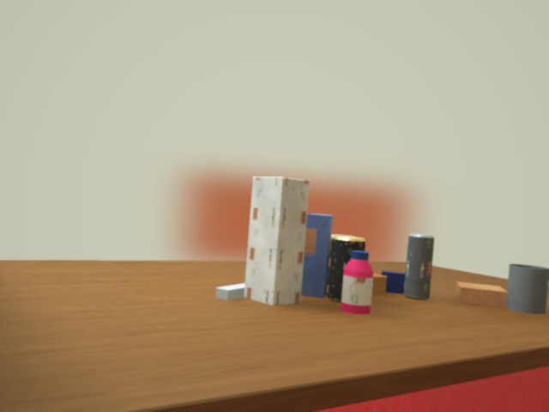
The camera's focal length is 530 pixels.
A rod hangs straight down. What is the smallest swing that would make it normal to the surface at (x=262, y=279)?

~90 deg

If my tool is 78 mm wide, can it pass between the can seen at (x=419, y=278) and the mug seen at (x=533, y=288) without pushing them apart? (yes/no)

yes

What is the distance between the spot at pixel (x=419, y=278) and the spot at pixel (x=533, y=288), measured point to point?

~213 mm

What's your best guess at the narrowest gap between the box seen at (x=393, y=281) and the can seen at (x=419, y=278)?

~11 mm

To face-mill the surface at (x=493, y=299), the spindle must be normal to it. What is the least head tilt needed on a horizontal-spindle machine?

~0 deg

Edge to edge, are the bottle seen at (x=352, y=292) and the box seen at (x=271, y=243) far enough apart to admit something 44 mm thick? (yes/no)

yes

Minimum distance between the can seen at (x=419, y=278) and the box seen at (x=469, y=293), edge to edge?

~60 mm

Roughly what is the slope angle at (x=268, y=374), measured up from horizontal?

~0 deg

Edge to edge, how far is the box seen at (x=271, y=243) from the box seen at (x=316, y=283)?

~58 mm

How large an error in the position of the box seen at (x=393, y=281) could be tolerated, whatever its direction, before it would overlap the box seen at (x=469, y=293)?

~106 mm

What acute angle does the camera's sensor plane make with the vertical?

~0 deg

